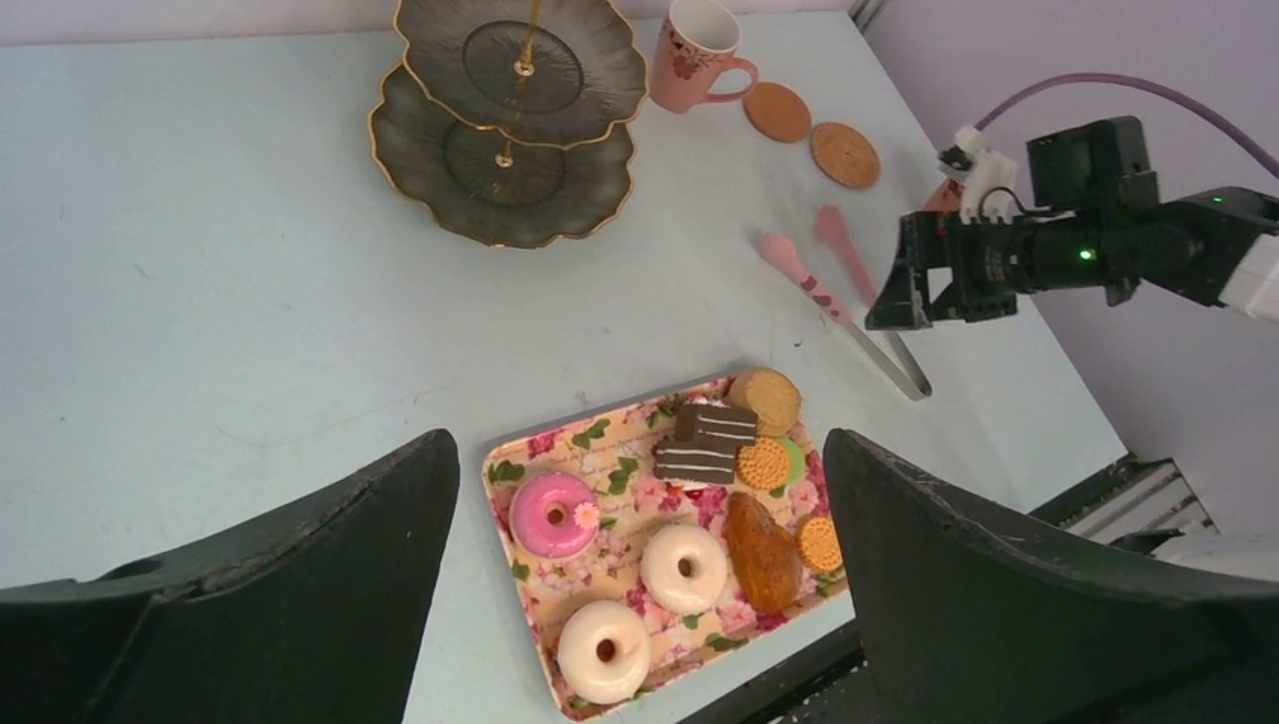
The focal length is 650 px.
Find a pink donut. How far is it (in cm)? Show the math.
Pixel: (552, 506)
Edge pixels: (510, 515), (599, 515)
Size in the image = 599 - 510 = 89 px
Physical size ≈ 6.6 cm
Distance from the camera = focal length · physical size / size in the image = 650 · 6.6 / 89 = 48.2 cm
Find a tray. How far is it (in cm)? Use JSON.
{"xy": [598, 448], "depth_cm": 55.0}
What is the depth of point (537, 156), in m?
0.65
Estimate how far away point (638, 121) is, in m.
0.72
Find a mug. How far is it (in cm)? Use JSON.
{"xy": [699, 36], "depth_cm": 69.2}
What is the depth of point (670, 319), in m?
0.63
